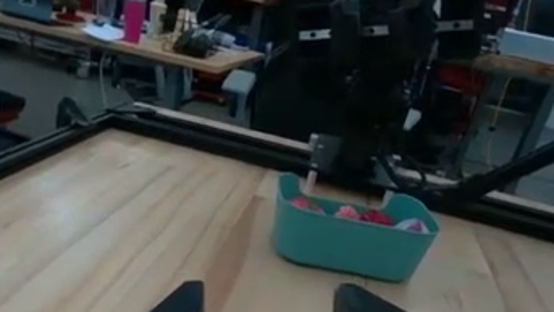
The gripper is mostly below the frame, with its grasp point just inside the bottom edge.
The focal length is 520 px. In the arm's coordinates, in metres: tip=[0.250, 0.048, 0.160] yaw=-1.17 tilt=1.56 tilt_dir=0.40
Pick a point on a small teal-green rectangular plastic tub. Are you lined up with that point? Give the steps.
Small teal-green rectangular plastic tub: pixel (349, 246)
Where the gripper would land if lowered straight down: below the picture
Offset right in the picture ≈ 0.135 m
Offset up in the picture ≈ 0.349 m
Picture right, in the arm's axes = (cos(yaw), sin(yaw)) = (cos(-1.17), sin(-1.17)) = (0.390, -0.921)
Picture up, in the arm's axes = (-sin(yaw), cos(yaw)) = (0.921, 0.390)
Move = offset right × picture right + offset up × picture up = 0.135 × (0.390, -0.921) + 0.349 × (0.921, 0.390) = (0.374, 0.012) m
New position = tip + move = (0.250, 0.048) + (0.374, 0.012) = (0.624, 0.060) m
Distance to move = √(0.374² + 0.012²) = 0.374 m
Lined up (within 0.02 m)? 0.374 ≥ 0.02, so no
